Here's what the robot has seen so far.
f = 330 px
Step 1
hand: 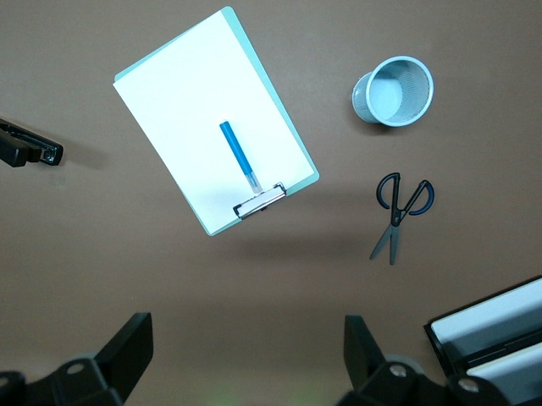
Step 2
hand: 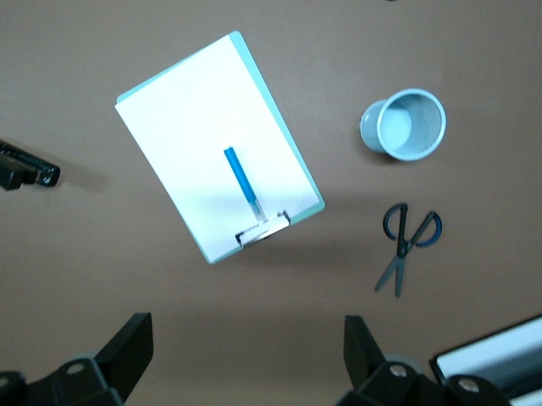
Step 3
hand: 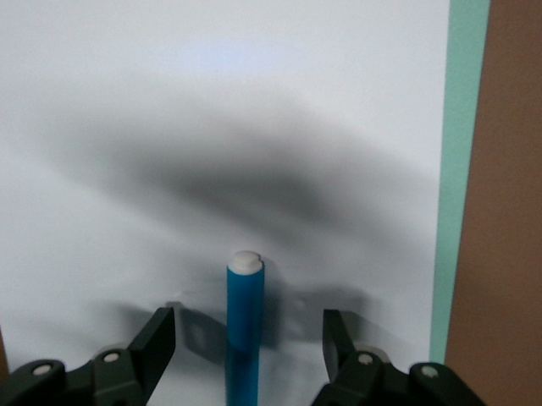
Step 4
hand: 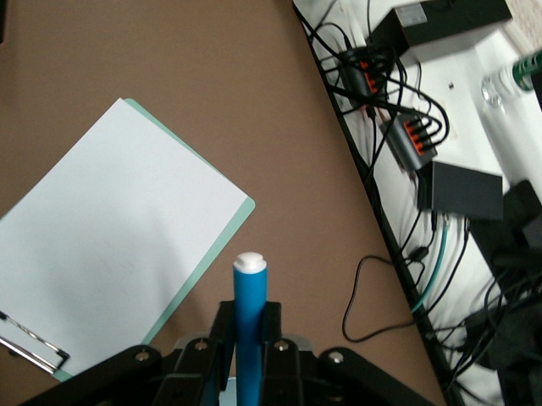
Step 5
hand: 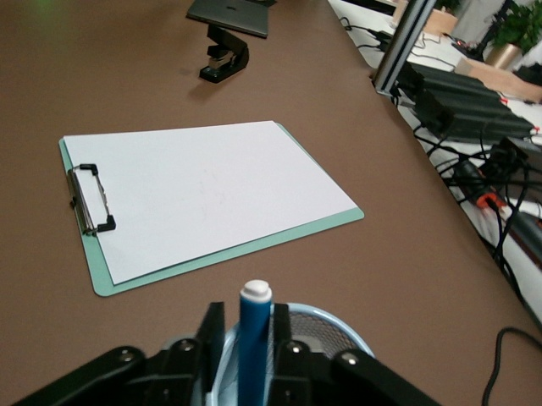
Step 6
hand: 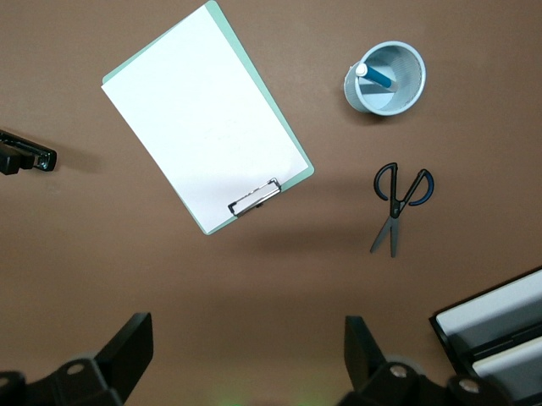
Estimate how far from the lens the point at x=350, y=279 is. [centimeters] 58.5 cm from the camera.
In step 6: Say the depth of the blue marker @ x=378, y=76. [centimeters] The blue marker @ x=378, y=76 sits about 44.2 cm away.
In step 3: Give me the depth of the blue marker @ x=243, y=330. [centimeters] It's 14.5 cm away.
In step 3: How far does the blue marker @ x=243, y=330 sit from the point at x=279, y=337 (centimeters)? Just about 2.4 cm.
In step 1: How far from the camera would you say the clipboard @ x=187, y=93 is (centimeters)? Around 53.2 cm.
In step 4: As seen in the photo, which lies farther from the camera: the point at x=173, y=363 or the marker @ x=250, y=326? The marker @ x=250, y=326, by depth.
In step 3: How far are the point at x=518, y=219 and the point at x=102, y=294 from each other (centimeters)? That's roughly 19.8 cm.
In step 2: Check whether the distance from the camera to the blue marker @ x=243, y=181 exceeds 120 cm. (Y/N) N
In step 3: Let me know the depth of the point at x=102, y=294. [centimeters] 15.6 cm or so.
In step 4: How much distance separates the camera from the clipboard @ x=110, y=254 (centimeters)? Around 39.8 cm.
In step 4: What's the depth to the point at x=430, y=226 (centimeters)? The depth is 55.3 cm.
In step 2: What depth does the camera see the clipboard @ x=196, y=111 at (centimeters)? 51.6 cm, roughly.
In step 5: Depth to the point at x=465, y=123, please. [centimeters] Roughly 66.0 cm from the viewpoint.
